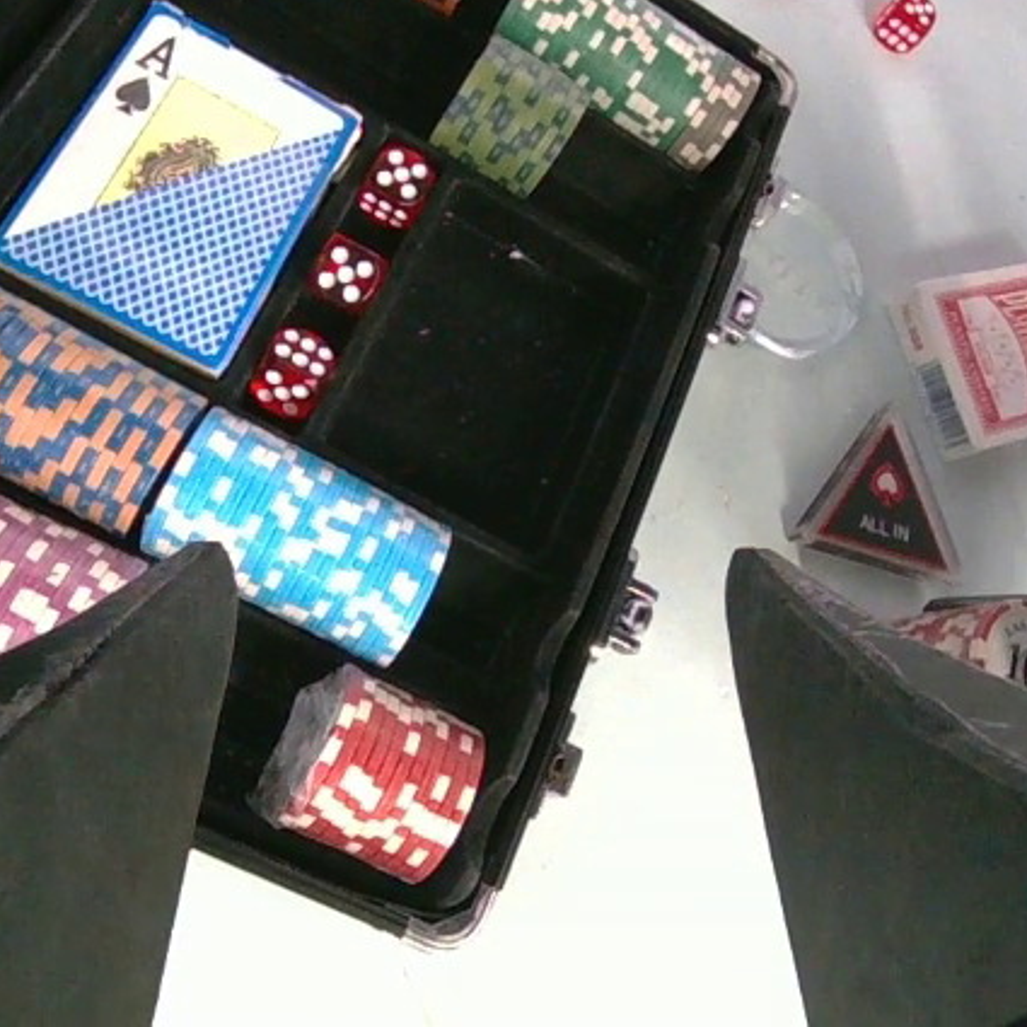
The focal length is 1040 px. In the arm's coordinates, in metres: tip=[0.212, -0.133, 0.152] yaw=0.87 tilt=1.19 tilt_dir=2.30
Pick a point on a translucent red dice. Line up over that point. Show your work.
Translucent red dice: at (399, 175)
Going straight down, the gripper lands at: (310, 648)
Gap right in the picture ~ 0.019 m
Gap up in the picture ~ 0.137 m
Picture right, in the arm's axes = (cos(yaw), sin(yaw)) = (cos(0.87), sin(0.87)) = (0.645, 0.764)
Picture up, in the arm's axes = (-sin(yaw), cos(yaw)) = (-0.764, 0.645)
Move = gap right * picture right + gap up * picture up = 0.019 * (0.645, 0.764) + 0.137 * (-0.764, 0.645) = (-0.092, 0.103) m
Target = tip + move = (0.212, -0.133) + (-0.092, 0.103) = (0.120, -0.030) m
Length of the move = sqrt((-0.092)**2 + 0.103**2) = 0.138 m
Lined up before the move (within 0.02 m)? 0.138 >= 0.02, so no
